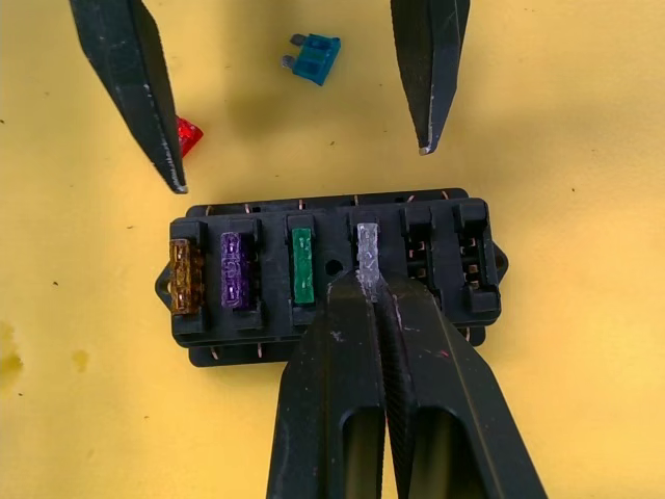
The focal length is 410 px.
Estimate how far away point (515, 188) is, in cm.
15.0
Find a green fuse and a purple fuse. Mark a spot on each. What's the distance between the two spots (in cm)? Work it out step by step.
Green fuse: at (301, 236), depth ≈ 10.8 cm
Purple fuse: at (234, 252), depth ≈ 10.6 cm
Difference in the image plane ≈ 1.8 cm
Depth difference = 10.8 - 10.6 = 0.2 cm
Distance = √(difference in the image plane² + depth difference²) = √(1.8² + 0.2²) = 1.8 cm
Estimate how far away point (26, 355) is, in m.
0.14
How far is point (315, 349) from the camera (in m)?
0.07
